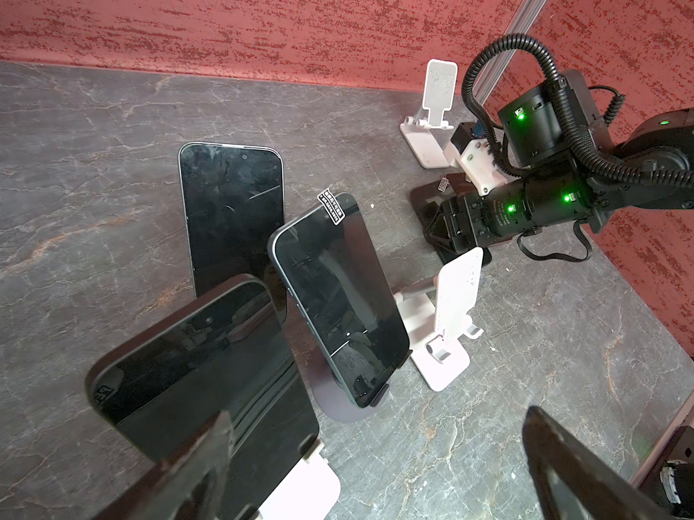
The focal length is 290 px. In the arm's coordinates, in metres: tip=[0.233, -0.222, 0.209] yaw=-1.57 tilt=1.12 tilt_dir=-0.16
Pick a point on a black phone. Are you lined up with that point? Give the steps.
Black phone: pixel (322, 251)
Spot straight below the gripper: (307, 461)
Gap right in the image ≈ -0.018 m (measured parallel to the ground, though from here the point appears right of the landing spot)
Gap up in the image ≈ 0.102 m
Image right, in the arm's axes = (cos(yaw), sin(yaw)) = (cos(-1.57), sin(-1.57)) = (0.001, -1.000)
Image up, in the arm's axes = (-sin(yaw), cos(yaw)) = (1.000, 0.001)
Move = gap right × image right + gap up × image up = -0.018 × (0.001, -1.000) + 0.102 × (1.000, 0.001) = (0.102, 0.018) m
New position = tip + move = (0.233, -0.222) + (0.102, 0.018) = (0.335, -0.204) m
Distance to move = √(0.102² + 0.018²) = 0.104 m
Lined up (within 0.02 m)? 0.104 ≥ 0.02, so no
